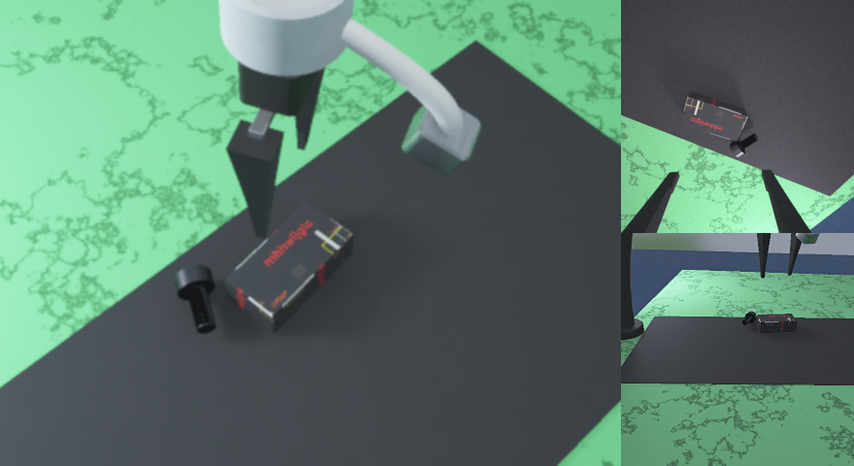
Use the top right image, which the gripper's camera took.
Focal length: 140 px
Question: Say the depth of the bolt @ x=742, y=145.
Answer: 26 cm.

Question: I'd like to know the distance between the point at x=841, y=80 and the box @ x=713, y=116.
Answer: 22 cm.

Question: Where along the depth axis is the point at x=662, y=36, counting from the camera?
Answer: 20 cm.

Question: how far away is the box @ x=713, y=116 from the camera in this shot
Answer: 22 cm.

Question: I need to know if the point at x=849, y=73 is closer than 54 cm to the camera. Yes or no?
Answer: Yes.

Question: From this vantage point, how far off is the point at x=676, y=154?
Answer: 28 cm.

